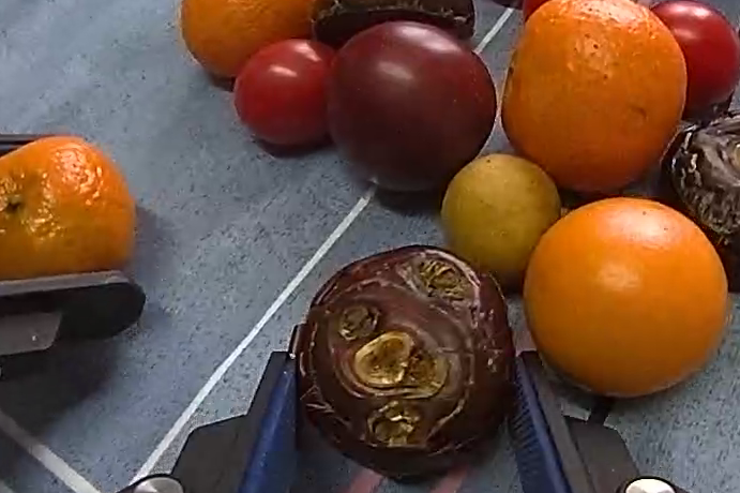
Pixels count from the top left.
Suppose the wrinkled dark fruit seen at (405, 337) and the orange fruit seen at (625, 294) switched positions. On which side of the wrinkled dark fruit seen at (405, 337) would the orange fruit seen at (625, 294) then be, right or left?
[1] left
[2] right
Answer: 1
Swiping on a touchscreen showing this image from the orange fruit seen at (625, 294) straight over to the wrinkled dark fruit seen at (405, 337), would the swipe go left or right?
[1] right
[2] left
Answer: 2
